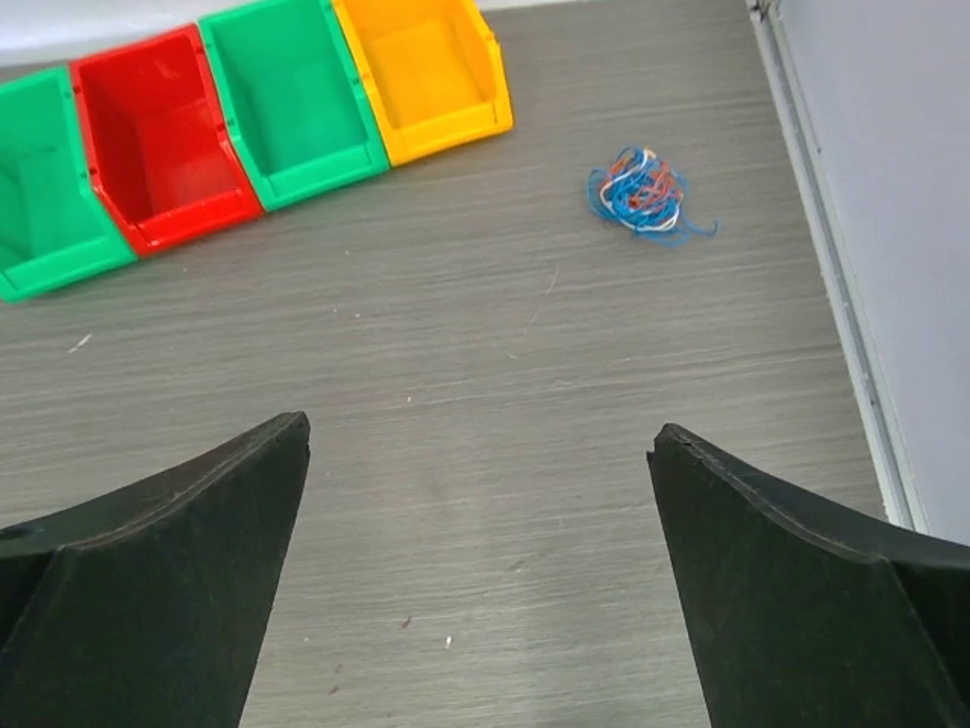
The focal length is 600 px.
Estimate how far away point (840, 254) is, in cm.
52.2
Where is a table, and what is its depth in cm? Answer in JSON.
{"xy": [455, 395], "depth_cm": 50.6}
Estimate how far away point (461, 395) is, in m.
0.51
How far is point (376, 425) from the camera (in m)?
0.50
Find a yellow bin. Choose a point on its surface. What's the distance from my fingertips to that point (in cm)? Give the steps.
Where the fingertips would meet: pixel (476, 435), depth ≈ 14.9 cm
Yellow bin: pixel (425, 76), depth ≈ 59.7 cm
Ahead = object depth − fingertip depth = 59.7 − 14.9 = 44.8 cm
Right of the fingertips ≈ -6.0 cm
Down from the fingertips ≈ -30.8 cm
Straight-line distance = √(ahead² + right² + down²) = √(44.8² + (-6.0)² + (-30.8)²) = 54.7 cm
